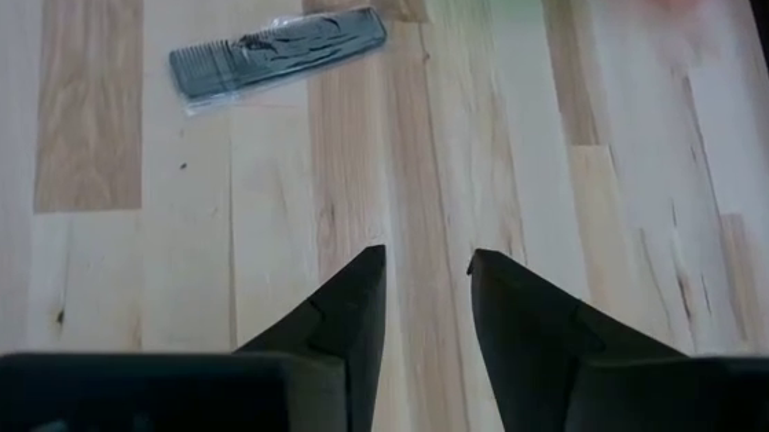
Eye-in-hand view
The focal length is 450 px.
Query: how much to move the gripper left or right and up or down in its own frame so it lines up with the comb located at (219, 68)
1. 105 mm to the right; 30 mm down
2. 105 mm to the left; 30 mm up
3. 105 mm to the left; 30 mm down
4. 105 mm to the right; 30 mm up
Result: 2
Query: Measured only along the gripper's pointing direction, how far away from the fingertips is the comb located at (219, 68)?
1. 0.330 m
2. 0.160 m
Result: 2
